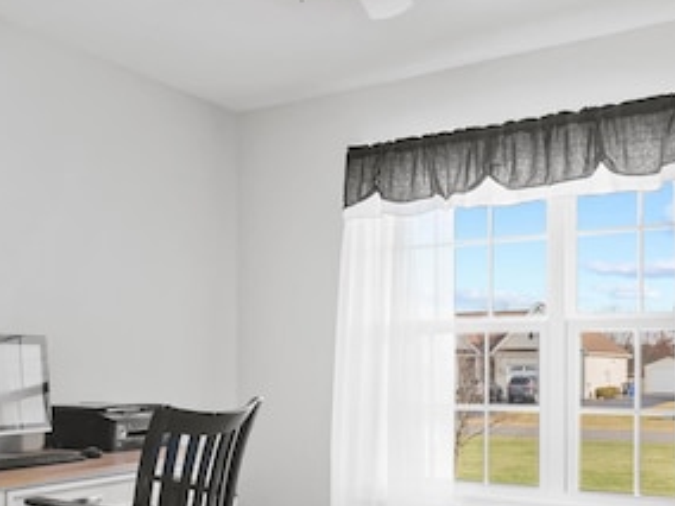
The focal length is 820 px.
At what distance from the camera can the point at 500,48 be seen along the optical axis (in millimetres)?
3734

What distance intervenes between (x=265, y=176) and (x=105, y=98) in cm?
98

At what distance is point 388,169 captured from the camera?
13.1ft

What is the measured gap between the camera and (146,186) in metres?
4.01

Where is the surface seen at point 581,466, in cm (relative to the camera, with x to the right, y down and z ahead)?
(106, 93, 349)

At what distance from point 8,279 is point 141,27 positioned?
117 cm

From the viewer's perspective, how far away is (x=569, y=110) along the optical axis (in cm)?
364

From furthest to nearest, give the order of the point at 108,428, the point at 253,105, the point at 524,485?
the point at 253,105
the point at 524,485
the point at 108,428

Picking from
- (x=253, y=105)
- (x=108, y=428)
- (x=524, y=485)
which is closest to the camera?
(x=108, y=428)

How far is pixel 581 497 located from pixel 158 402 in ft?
6.58

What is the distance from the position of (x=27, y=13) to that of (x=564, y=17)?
2118 mm

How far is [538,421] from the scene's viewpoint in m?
3.61

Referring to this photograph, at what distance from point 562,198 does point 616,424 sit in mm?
1011

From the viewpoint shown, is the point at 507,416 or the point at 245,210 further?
the point at 245,210

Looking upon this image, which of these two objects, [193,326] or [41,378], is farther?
[193,326]

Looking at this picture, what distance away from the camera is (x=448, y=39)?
362cm

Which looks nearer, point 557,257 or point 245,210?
point 557,257

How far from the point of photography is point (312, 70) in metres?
3.99

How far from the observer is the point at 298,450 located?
416 cm

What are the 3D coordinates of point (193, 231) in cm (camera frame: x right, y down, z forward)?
(-75, -10, 428)

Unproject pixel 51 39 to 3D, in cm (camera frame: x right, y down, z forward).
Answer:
(-122, -89, 357)

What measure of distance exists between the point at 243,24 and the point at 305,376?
174 centimetres

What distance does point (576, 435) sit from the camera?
3.52m
